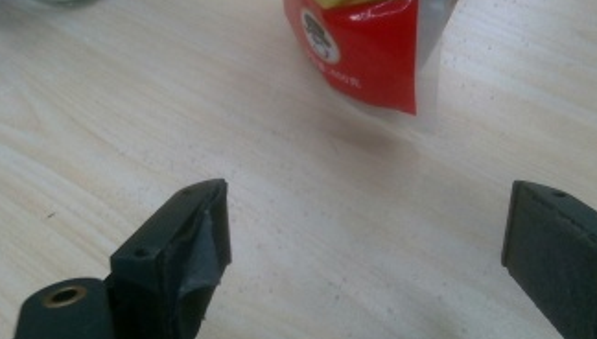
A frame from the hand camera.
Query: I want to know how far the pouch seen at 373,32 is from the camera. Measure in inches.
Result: 5.0 in
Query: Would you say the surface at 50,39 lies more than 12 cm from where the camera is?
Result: yep
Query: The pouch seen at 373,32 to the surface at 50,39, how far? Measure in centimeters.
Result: 17.8 cm
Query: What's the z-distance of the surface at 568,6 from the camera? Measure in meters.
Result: 0.204 m
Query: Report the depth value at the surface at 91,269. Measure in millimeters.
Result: 145 mm
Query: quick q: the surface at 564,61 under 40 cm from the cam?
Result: yep
